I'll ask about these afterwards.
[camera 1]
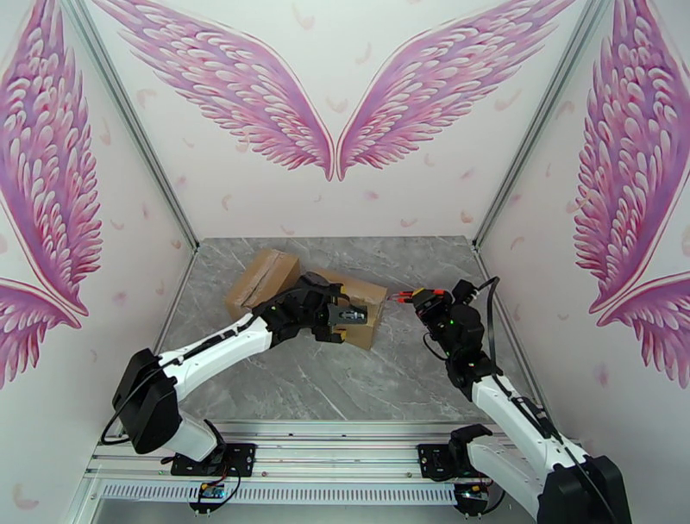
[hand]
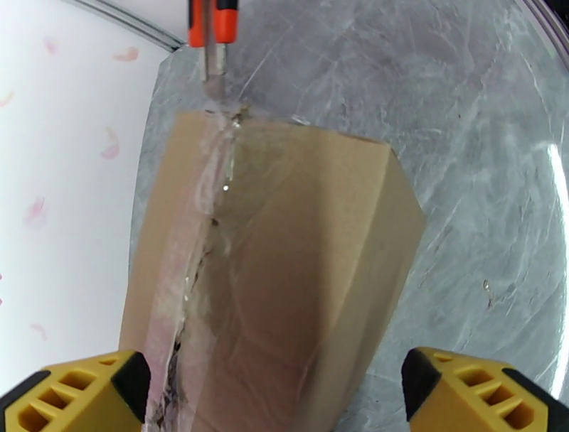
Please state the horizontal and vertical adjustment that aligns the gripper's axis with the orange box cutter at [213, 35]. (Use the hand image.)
Translate 4 cm to the left and 11 cm up.
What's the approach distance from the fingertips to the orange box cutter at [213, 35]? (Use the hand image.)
Approximately 11 cm.
